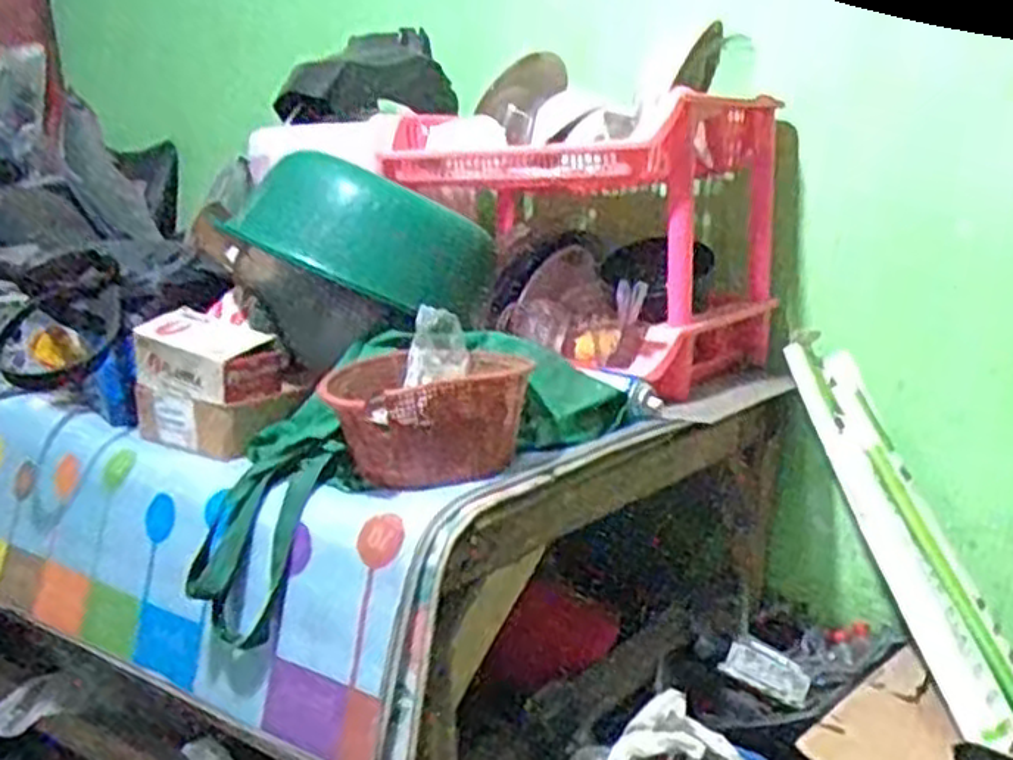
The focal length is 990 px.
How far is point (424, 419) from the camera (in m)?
0.948
